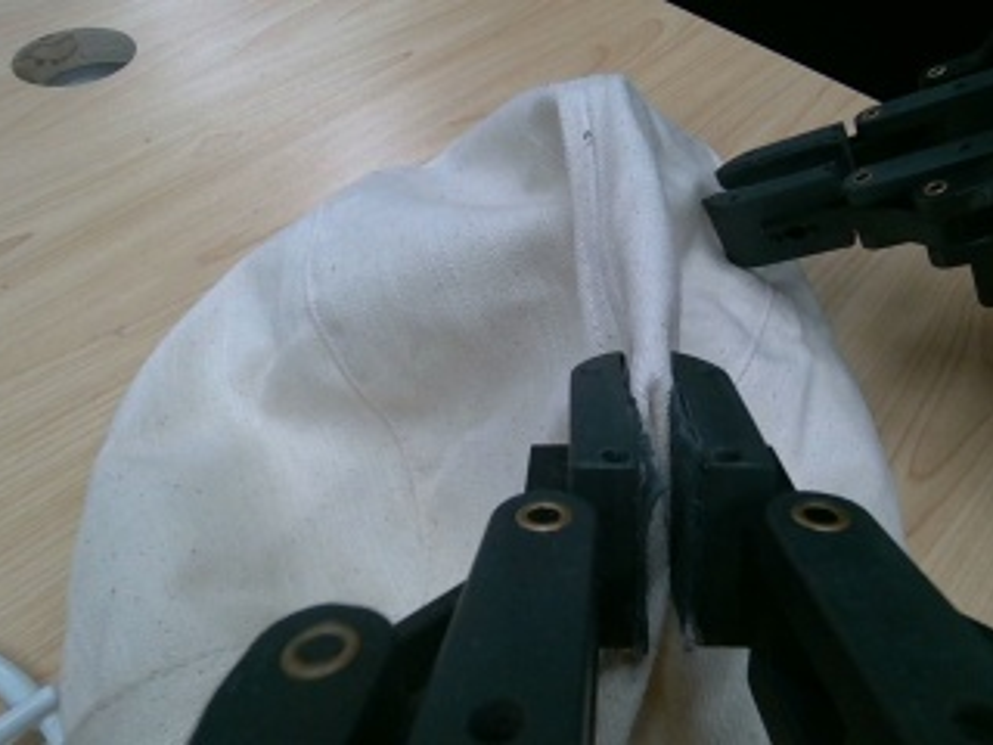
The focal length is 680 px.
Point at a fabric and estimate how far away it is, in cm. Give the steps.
Pixel: (349, 395)
Endpoints: (92, 490), (809, 288)
Span in the image = sqrt((809 - 92)^2 + (490 - 288)^2) = 745 px
Real span ≈ 19.9 cm
Depth = focal length * real span / span in the image = 680 * 19.9 / 745 = 18.2 cm
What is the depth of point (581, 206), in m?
0.141
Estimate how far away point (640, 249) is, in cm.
12.7
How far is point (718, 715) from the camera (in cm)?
11.4
